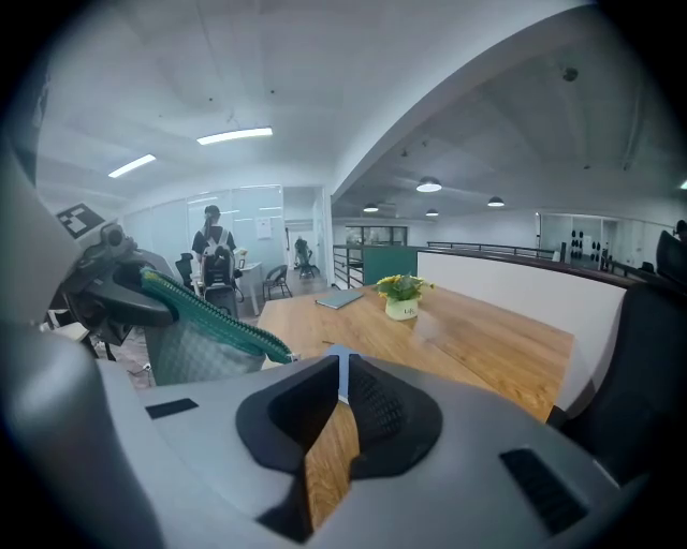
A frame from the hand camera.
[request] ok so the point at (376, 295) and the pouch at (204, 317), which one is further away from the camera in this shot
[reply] point at (376, 295)
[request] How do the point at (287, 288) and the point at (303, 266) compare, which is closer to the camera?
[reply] point at (287, 288)
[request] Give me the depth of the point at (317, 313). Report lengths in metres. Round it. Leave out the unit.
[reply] 0.7
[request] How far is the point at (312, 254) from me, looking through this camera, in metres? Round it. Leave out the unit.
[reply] 4.8
